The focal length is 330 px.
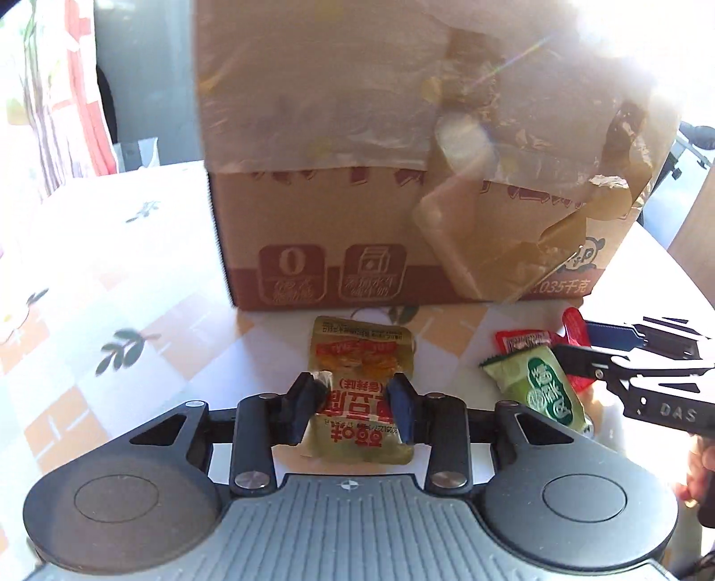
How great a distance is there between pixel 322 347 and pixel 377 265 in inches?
2.25

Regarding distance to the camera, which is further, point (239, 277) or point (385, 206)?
point (239, 277)

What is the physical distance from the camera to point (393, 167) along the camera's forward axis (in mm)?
140

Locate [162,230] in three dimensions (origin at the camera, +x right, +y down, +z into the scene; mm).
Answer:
(-162, -63, 254)

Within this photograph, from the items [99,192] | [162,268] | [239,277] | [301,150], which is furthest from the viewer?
[99,192]

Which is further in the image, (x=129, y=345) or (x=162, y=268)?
(x=162, y=268)

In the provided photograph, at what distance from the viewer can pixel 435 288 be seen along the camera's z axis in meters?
0.204

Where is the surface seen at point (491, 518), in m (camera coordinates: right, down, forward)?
(0.026, 0.039, 0.048)

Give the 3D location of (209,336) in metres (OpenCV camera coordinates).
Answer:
(-0.083, 0.019, 0.186)

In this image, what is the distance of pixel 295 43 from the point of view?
0.095 meters

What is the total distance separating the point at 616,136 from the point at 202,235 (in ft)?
0.991

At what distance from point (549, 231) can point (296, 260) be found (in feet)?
0.465

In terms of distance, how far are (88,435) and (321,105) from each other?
0.199 m

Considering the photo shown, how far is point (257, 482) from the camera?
61mm

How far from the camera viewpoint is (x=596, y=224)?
180 millimetres

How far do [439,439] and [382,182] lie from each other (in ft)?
0.368

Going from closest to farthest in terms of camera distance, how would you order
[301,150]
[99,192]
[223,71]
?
[223,71]
[301,150]
[99,192]

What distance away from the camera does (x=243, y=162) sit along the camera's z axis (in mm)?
129

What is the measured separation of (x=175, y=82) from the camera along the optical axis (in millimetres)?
924

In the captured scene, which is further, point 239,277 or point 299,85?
point 239,277

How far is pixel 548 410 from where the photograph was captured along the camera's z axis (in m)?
0.152

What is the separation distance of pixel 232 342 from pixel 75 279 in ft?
0.532

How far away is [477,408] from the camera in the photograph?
0.170m
